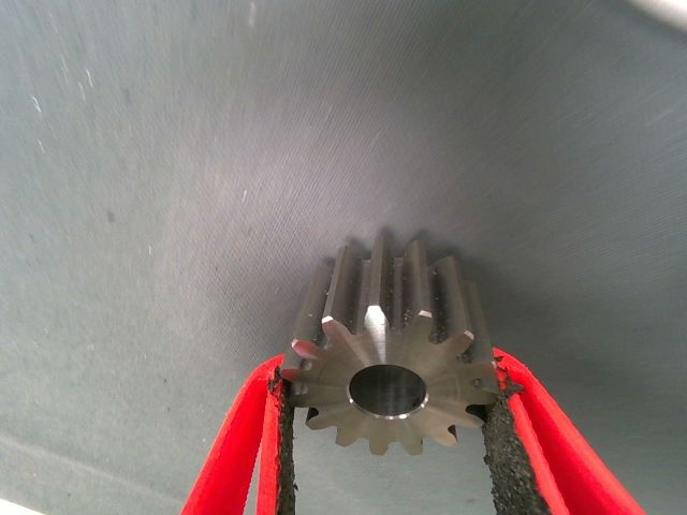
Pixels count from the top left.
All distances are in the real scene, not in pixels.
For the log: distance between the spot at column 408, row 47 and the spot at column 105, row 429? 0.162 m.
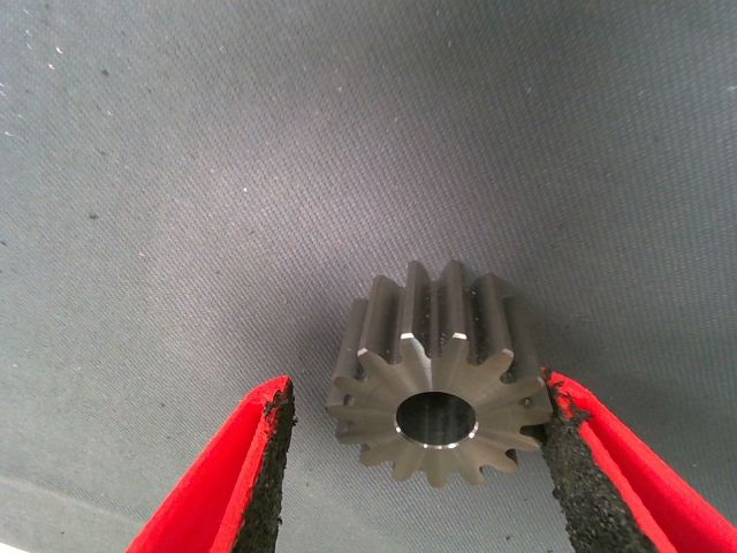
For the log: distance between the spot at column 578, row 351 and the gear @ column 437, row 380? 0.041 m.
